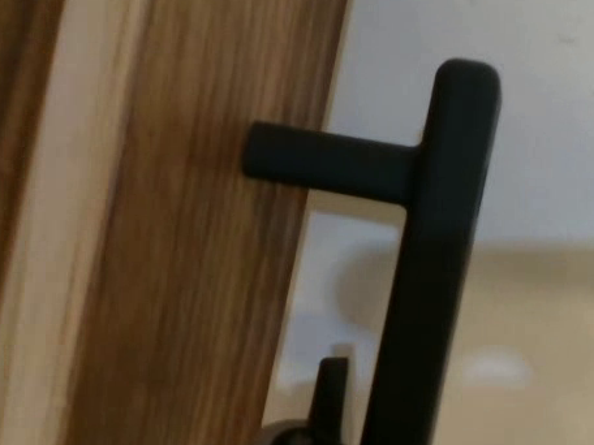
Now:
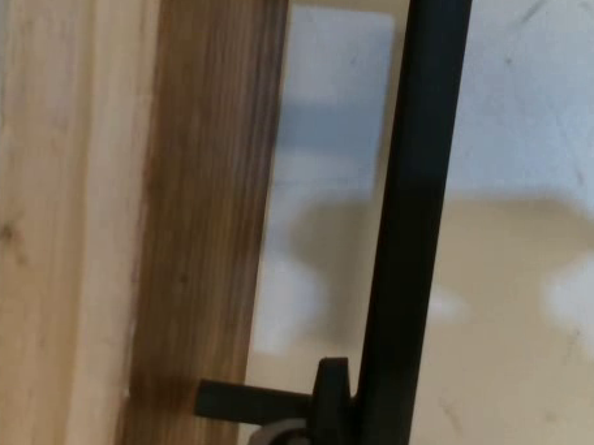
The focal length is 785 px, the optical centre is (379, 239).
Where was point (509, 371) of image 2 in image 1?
out of view
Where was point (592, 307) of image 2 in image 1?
out of view
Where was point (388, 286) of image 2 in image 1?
moved
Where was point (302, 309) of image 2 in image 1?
out of view
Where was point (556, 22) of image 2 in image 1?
out of view
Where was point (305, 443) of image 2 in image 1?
on the gripper
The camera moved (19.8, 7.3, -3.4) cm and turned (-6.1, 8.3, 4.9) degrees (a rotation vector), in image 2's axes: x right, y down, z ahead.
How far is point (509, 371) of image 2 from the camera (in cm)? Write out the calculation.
Match in image 1: out of view, so can't triangulate
Estimated depth ≈ 26.2 cm
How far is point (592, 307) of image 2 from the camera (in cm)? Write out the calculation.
Match in image 1: out of view, so can't triangulate
Estimated depth ≈ 25.8 cm
